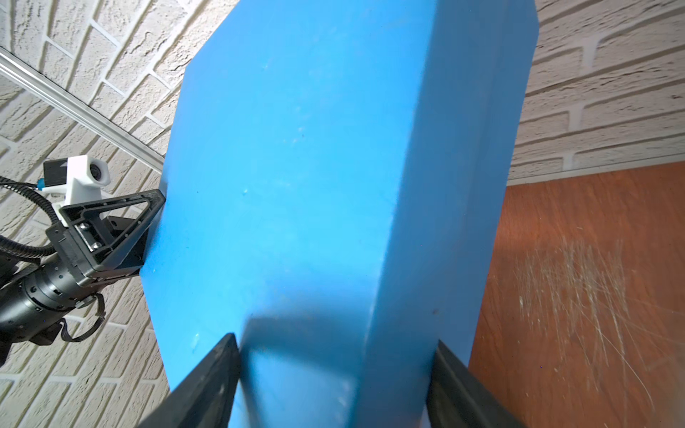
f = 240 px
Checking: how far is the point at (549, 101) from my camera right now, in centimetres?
33.1 cm.

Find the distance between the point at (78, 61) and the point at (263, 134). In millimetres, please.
668 mm.

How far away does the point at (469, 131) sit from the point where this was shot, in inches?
3.1 in.

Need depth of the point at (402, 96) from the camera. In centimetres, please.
6.3 cm.

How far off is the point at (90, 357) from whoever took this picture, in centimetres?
57.5 cm.

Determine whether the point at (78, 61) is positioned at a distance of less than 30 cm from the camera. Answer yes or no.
No.

